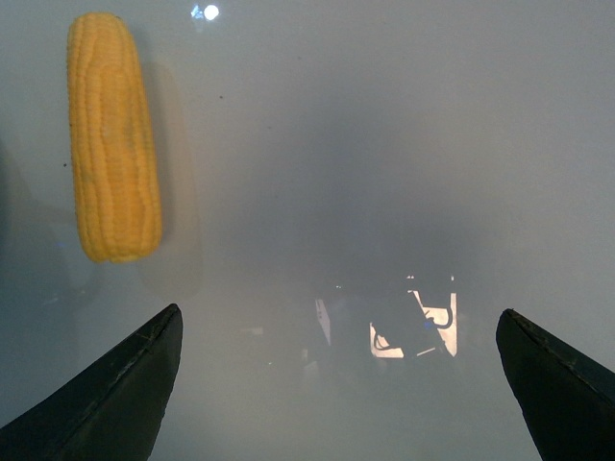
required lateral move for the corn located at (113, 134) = left
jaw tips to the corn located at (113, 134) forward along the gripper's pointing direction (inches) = 5.9
